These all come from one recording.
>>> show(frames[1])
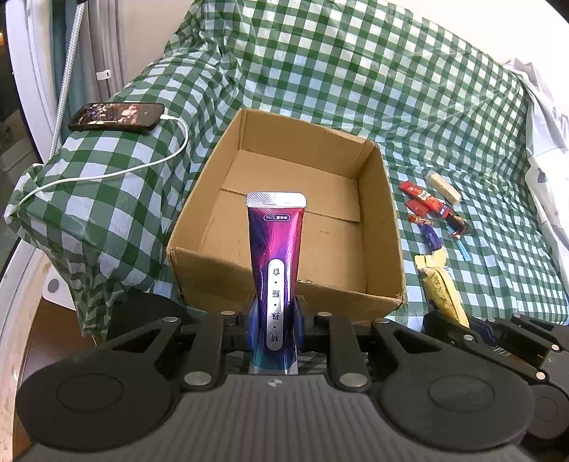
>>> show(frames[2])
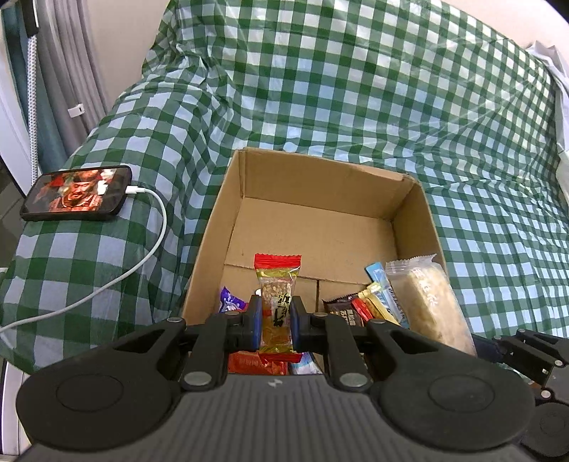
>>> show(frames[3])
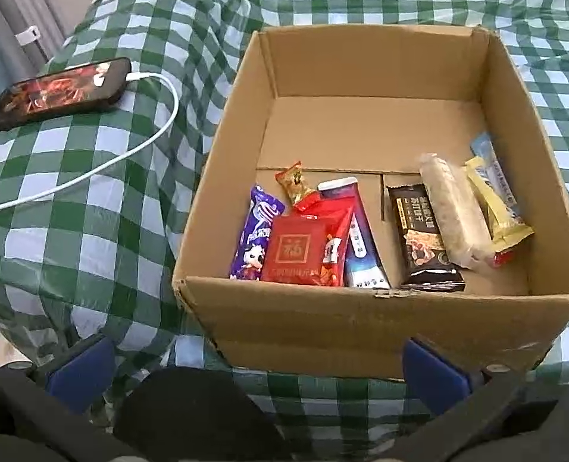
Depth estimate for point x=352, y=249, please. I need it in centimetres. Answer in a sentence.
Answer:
I'd say 38.3 cm.
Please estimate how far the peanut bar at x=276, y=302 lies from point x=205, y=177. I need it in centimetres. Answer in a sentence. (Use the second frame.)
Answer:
It's about 40.5 cm.
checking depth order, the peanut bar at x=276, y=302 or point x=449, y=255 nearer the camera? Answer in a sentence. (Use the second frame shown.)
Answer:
That would be the peanut bar at x=276, y=302.
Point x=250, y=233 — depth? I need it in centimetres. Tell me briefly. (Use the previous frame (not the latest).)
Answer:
39.6 cm, roughly.
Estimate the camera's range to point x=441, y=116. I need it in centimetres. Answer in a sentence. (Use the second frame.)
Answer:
The camera is 54.7 cm from point x=441, y=116.
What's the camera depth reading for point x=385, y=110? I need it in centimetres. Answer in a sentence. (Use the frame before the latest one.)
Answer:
The camera is 55.8 cm from point x=385, y=110.
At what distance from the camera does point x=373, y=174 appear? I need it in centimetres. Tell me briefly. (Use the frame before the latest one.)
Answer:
Somewhere near 36.3 cm.
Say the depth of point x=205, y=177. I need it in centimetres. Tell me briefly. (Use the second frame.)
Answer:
Close to 49.3 cm.
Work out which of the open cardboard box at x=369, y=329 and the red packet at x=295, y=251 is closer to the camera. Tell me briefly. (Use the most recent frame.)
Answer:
The open cardboard box, I think.
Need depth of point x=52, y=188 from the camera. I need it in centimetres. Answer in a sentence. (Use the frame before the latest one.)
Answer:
It's roughly 24.0 cm from the lens.
